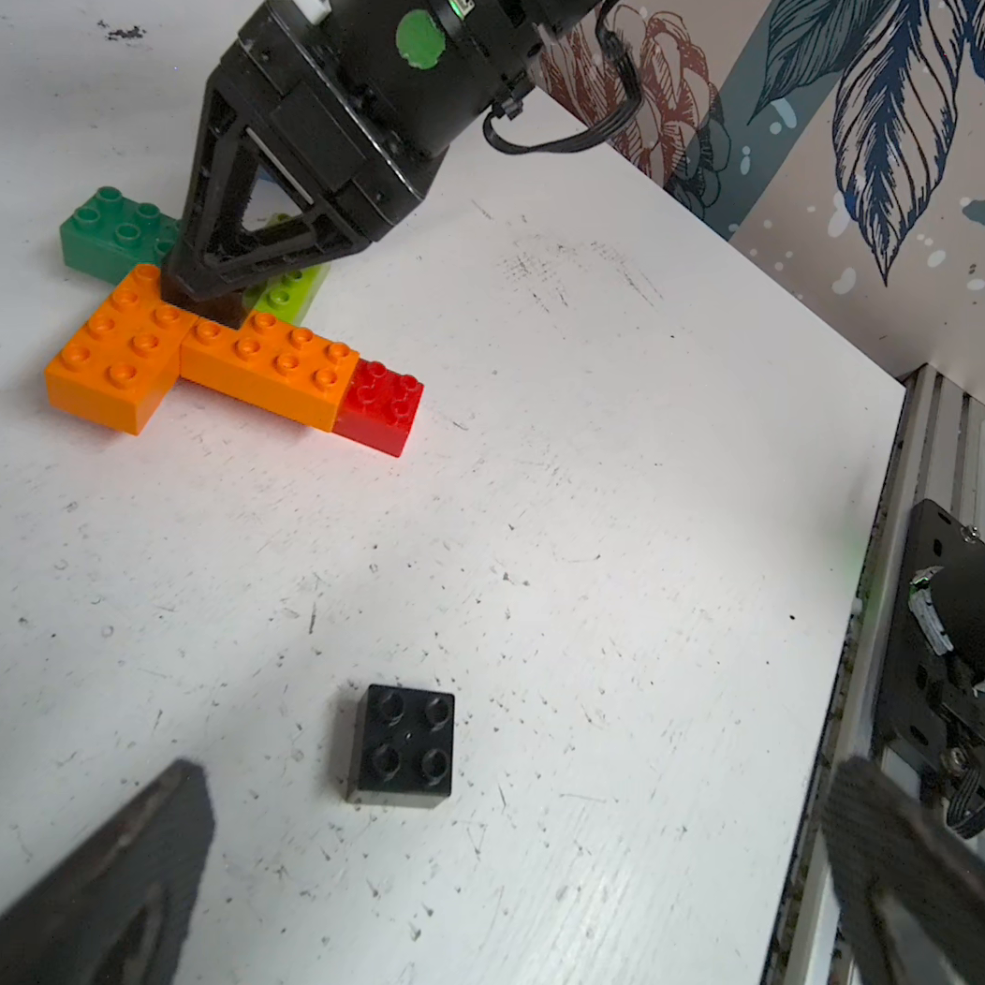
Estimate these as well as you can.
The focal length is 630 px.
Query: I need to center on the red brick. Shift left or right?
Options: right | left
Result: left
